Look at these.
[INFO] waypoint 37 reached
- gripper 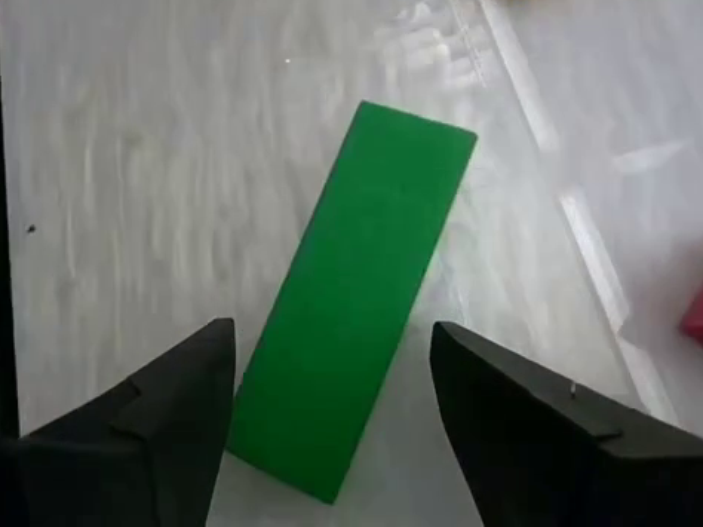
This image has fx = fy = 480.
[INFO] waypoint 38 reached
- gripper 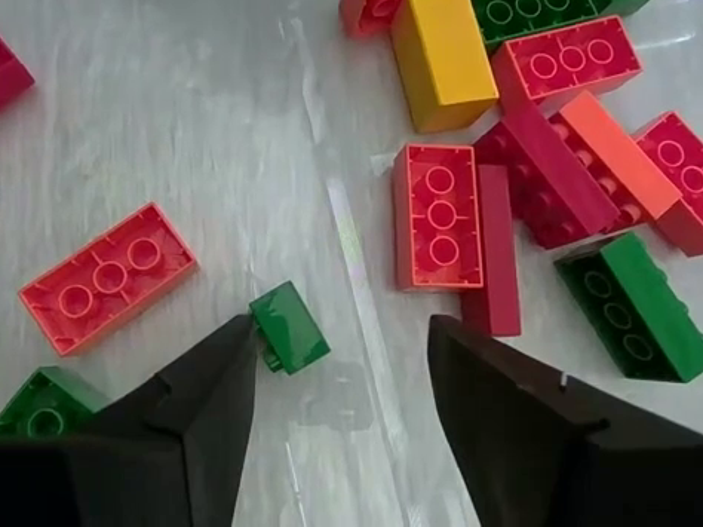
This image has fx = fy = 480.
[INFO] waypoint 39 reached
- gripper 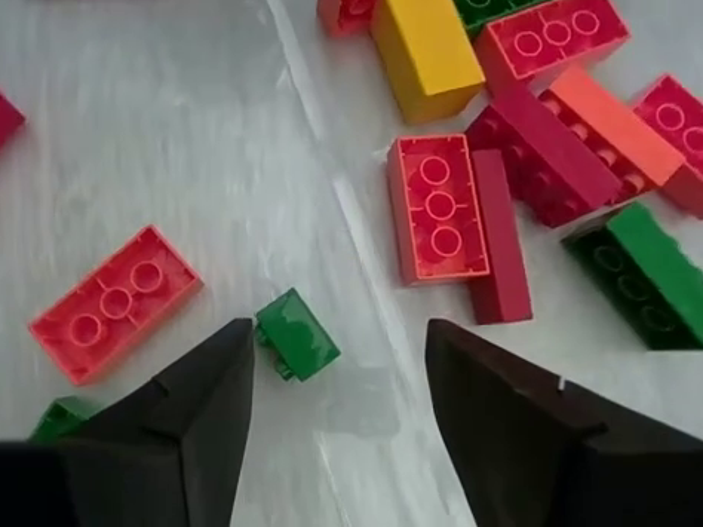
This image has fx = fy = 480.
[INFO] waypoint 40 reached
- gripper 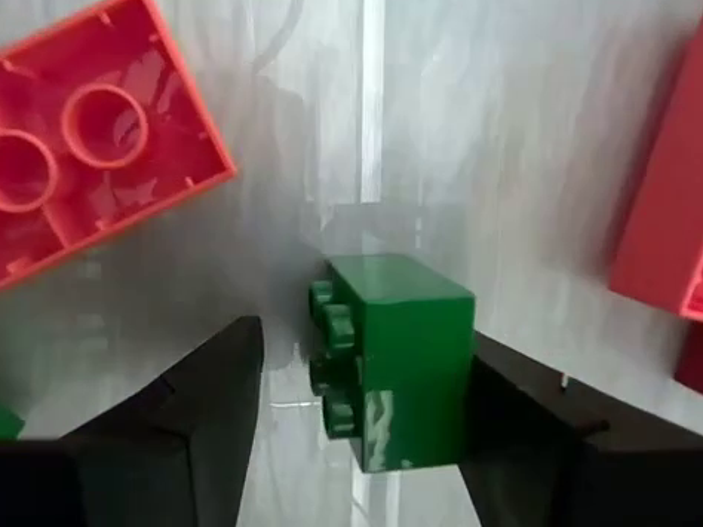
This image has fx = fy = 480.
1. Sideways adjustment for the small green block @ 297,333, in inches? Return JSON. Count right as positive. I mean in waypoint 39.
{"right_in": -0.3}
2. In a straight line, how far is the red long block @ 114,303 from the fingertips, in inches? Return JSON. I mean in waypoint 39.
{"answer_in": 4.8}
